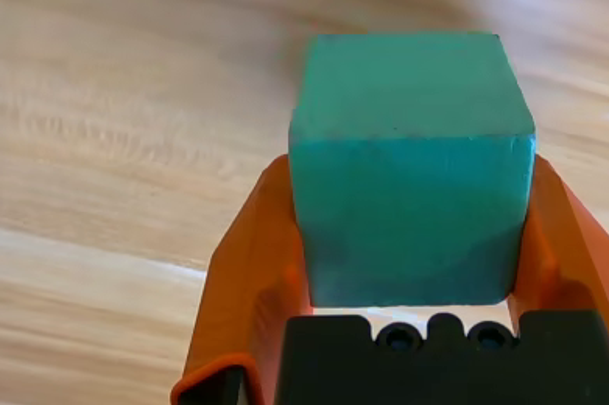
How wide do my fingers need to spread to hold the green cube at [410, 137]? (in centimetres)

4.0

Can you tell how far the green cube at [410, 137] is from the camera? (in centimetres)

10.0

